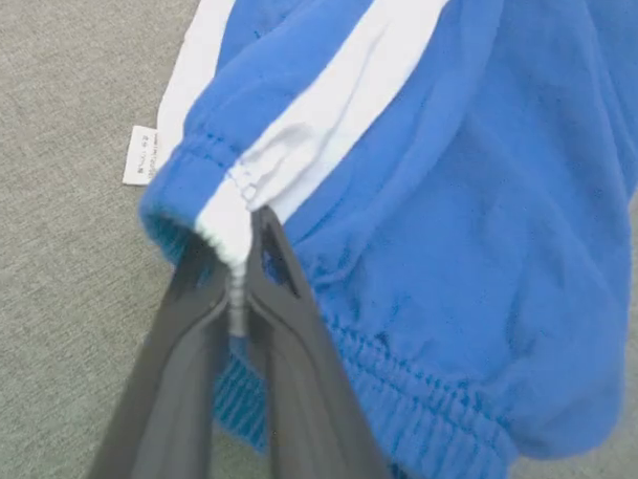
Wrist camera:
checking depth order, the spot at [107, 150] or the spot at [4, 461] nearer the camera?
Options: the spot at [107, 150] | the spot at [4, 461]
the spot at [4, 461]
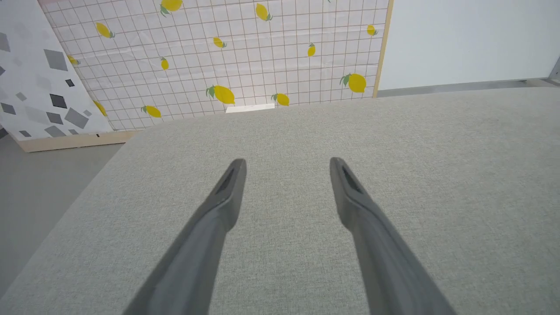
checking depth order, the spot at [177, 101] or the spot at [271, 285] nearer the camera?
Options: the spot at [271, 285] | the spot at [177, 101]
the spot at [271, 285]
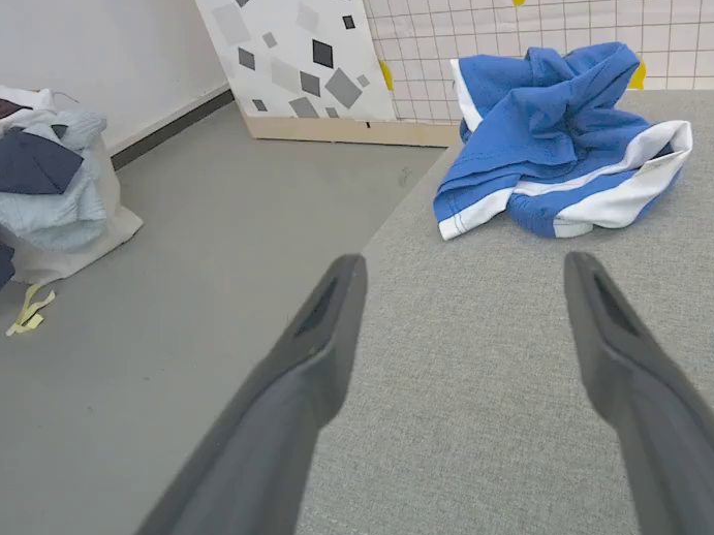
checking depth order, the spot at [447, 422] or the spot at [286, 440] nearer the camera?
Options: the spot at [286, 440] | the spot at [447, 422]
the spot at [286, 440]
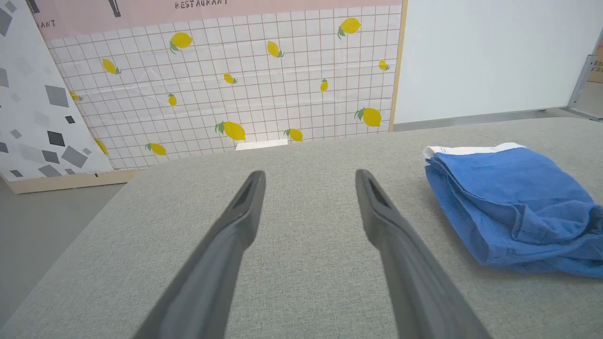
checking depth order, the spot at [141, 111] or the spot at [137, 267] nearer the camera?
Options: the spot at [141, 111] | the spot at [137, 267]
the spot at [137, 267]
